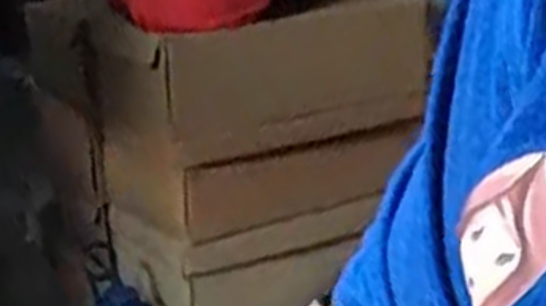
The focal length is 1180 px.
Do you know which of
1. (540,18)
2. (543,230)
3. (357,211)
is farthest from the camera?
(357,211)

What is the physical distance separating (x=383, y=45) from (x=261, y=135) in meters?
0.179

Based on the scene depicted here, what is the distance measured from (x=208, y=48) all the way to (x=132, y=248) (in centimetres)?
30.5

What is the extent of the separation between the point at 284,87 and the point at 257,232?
0.482 feet

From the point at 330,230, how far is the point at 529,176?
0.986 m

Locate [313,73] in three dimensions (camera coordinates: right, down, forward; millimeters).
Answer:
(40, -79, 1167)

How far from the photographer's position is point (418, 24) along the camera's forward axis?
4.115 feet

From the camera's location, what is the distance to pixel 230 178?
1.129m

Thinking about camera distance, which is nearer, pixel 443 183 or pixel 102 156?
pixel 443 183

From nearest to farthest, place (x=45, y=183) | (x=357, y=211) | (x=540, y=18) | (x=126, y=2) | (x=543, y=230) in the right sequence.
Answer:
(x=543, y=230)
(x=540, y=18)
(x=126, y=2)
(x=357, y=211)
(x=45, y=183)

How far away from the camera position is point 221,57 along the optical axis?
1.104 m

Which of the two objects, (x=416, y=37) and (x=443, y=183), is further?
(x=416, y=37)

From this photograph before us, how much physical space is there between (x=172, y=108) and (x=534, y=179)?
0.864 metres

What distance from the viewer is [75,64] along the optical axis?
1306 mm

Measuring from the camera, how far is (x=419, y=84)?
1252 millimetres

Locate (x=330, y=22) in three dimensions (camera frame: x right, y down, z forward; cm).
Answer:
(5.8, -13.1, 118.4)

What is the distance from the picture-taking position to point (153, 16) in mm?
1078

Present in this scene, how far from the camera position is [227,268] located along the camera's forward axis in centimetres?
116.7

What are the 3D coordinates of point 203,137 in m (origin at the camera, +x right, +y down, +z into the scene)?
(-0.064, -0.015, 1.089)

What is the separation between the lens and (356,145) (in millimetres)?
1217

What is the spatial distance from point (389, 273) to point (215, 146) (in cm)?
76.3

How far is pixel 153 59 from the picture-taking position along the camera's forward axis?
3.553 ft

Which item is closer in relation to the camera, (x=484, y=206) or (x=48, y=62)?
(x=484, y=206)
